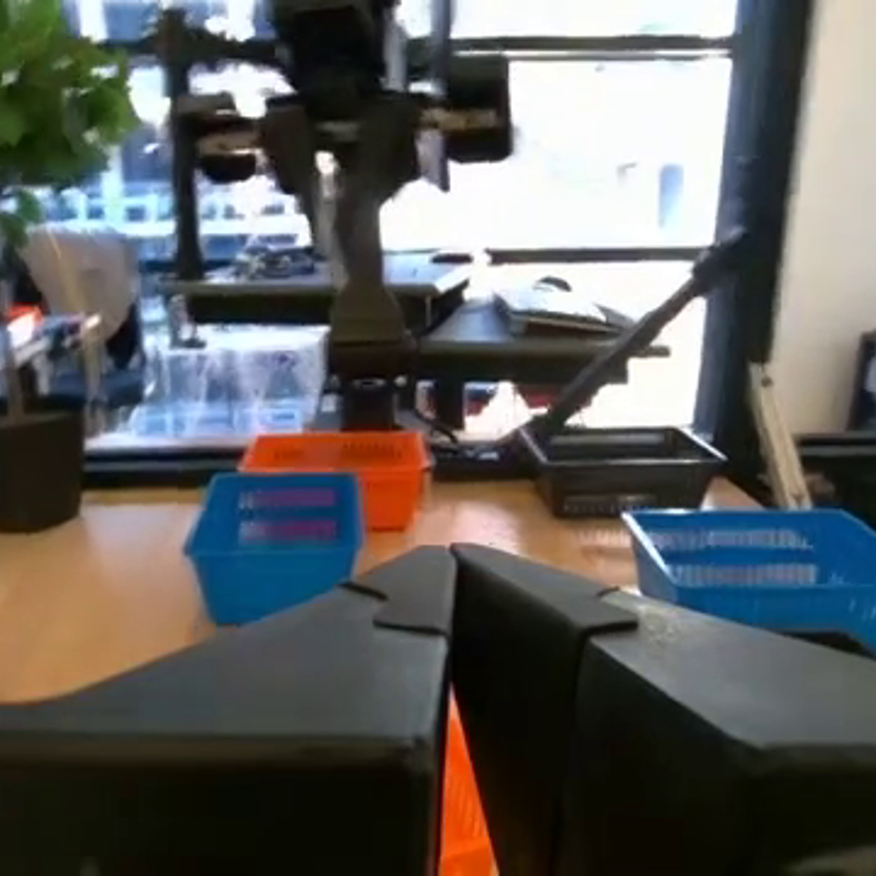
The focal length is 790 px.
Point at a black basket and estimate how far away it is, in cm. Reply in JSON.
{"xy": [607, 470], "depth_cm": 69.1}
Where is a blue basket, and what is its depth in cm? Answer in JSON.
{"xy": [753, 560], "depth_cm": 56.0}
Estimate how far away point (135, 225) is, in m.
2.887
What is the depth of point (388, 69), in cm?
44.5
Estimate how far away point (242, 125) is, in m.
0.461
